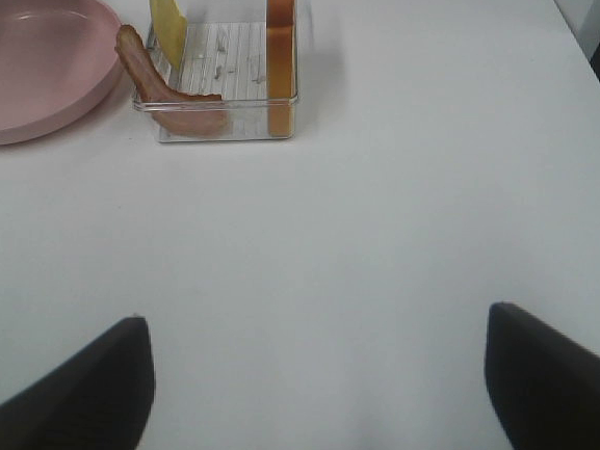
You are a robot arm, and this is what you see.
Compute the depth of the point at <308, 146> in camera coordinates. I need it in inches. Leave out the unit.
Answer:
17.8
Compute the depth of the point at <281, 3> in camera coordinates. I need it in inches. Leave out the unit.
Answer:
14.4
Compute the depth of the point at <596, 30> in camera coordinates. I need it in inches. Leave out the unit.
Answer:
21.2
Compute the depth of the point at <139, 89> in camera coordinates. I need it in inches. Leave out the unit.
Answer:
16.6
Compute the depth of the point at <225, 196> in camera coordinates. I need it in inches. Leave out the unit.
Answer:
16.6
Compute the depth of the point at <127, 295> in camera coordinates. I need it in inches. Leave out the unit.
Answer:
14.8
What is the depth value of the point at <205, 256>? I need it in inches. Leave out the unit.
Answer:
15.4
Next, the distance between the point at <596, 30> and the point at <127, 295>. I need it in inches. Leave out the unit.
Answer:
20.8
